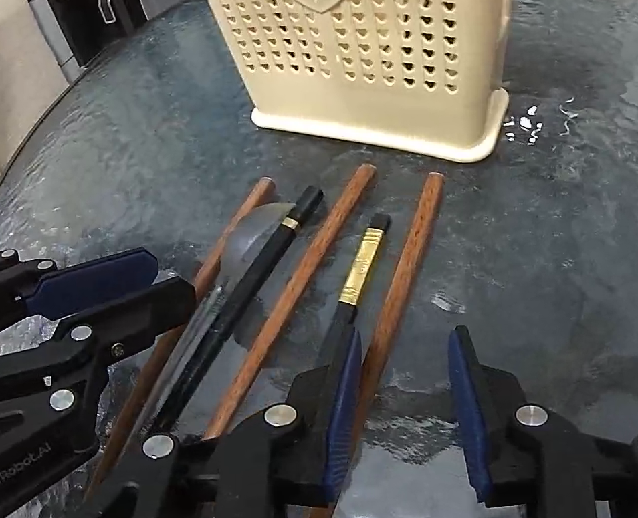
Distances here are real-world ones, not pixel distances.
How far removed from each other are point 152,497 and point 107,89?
380 millimetres

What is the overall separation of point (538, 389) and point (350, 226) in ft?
0.32

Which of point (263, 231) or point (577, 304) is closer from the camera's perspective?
point (577, 304)

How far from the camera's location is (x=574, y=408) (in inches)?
4.23

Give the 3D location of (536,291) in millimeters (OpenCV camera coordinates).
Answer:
(77, 13, 133)

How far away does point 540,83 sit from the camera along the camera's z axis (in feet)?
0.64

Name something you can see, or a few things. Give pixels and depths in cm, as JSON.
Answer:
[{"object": "cream utensil holder", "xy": [350, 1], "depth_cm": 13.2}]

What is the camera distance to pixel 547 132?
0.566 feet

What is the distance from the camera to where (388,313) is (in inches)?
5.43

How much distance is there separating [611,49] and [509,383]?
0.26 meters

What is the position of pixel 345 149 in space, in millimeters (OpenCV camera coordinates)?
(12, -54, 197)

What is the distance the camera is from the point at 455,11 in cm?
11.6

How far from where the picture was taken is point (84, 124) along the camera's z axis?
0.30 m

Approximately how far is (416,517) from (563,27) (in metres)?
0.31

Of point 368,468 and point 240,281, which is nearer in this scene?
point 368,468

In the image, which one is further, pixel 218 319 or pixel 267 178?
pixel 267 178

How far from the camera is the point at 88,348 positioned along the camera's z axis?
104mm

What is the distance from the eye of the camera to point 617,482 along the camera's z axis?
5.4 centimetres
